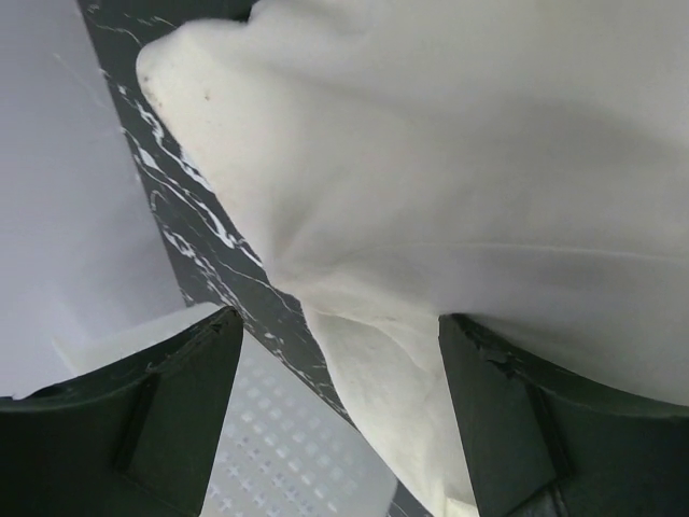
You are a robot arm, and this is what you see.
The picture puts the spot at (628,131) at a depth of 8.1 centimeters.
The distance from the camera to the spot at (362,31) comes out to 10.0 centimeters.
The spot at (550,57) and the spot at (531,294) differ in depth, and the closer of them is the spot at (550,57).
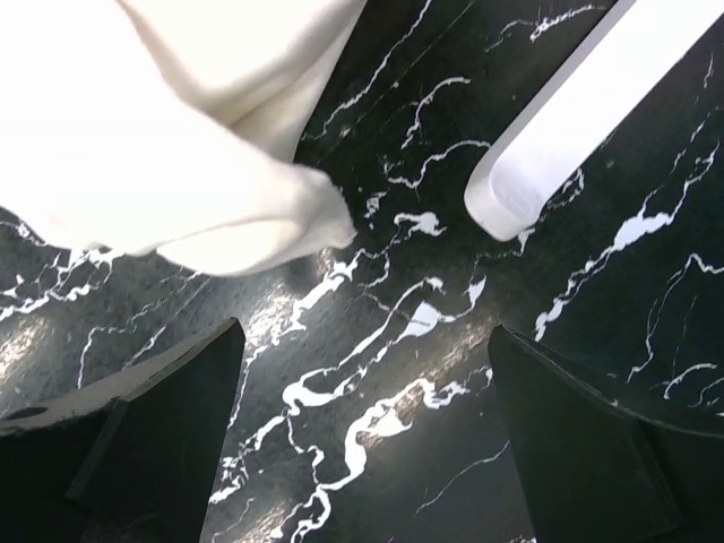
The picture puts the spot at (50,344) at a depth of 22.9 centimeters.
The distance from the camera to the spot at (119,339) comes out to 22.7 centimeters.
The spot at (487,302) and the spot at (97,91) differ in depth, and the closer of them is the spot at (97,91).
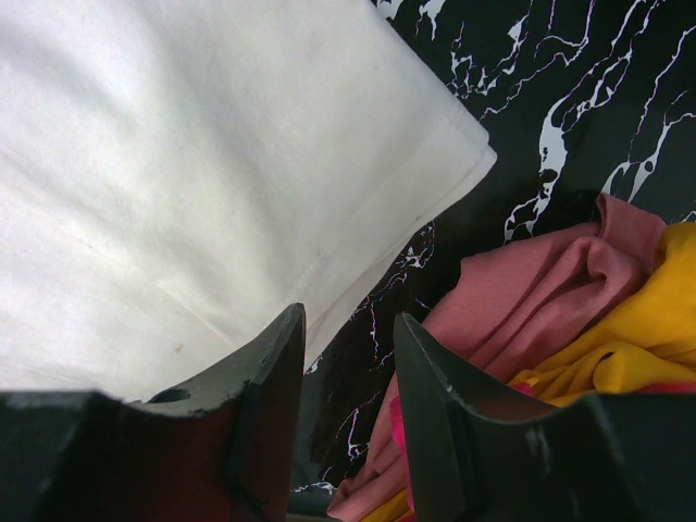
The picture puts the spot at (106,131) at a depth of 13.5 centimeters.
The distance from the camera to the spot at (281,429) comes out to 10.0 centimeters.
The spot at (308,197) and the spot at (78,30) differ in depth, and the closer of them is the spot at (78,30).
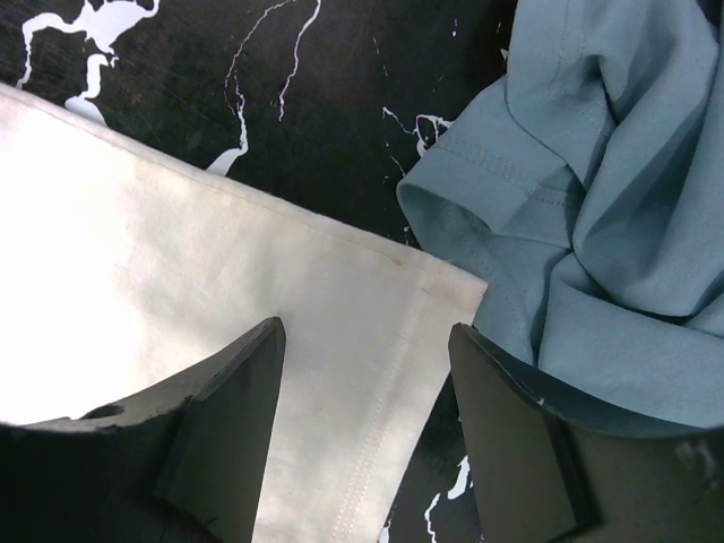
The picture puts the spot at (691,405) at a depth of 14.5 centimeters.
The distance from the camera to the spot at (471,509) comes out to 20.1 centimeters.
